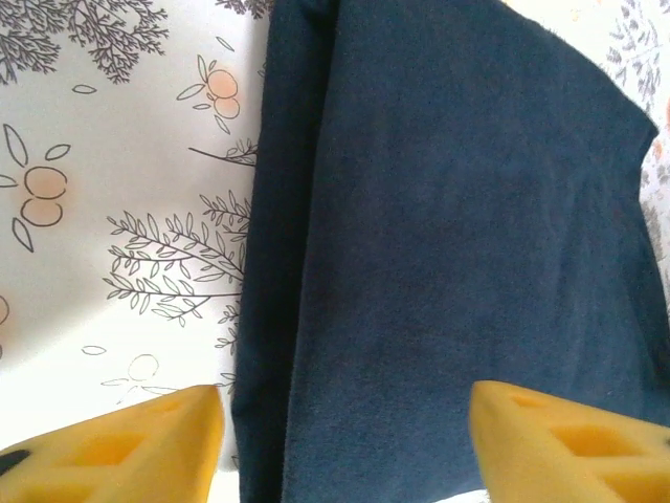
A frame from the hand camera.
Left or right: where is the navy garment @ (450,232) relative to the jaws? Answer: Right.
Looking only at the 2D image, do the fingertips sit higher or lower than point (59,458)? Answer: Higher.
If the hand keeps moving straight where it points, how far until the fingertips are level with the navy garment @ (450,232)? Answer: 107 mm.
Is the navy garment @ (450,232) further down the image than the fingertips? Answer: No.
